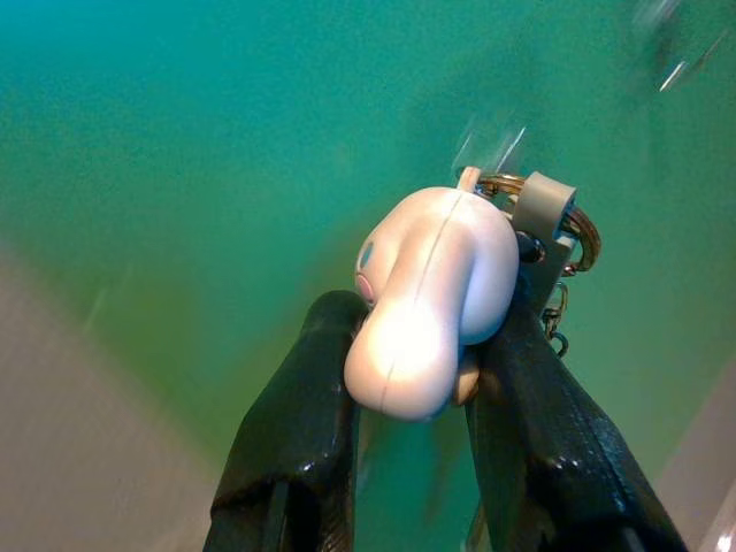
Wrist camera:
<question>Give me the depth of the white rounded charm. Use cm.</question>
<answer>From where the picture was taken, the white rounded charm is about 7.2 centimeters away.</answer>
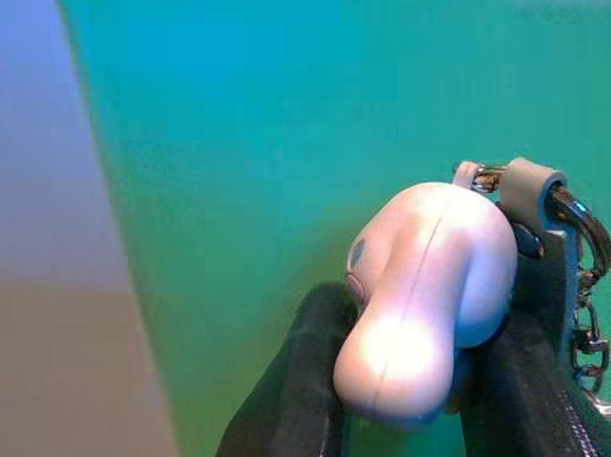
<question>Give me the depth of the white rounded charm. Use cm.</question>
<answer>From where the picture was taken, the white rounded charm is about 7.2 centimeters away.</answer>
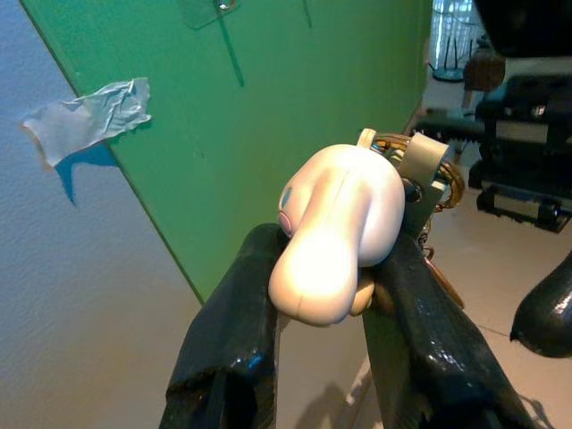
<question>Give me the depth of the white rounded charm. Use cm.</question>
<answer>From where the picture was taken, the white rounded charm is about 7.0 centimeters away.</answer>
